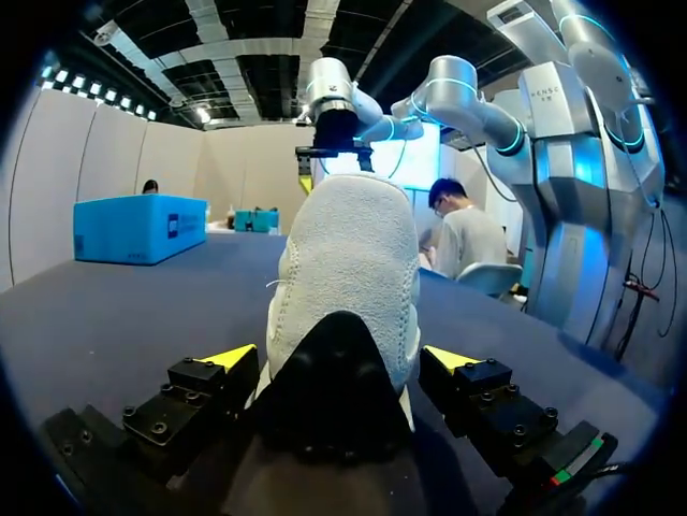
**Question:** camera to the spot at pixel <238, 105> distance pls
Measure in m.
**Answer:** I'd say 3.83 m.

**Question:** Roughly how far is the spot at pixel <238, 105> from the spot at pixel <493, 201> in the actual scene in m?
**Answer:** About 5.33 m, straight-line.

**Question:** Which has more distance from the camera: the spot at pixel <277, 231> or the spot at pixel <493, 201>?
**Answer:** The spot at pixel <493, 201>, I'd say.

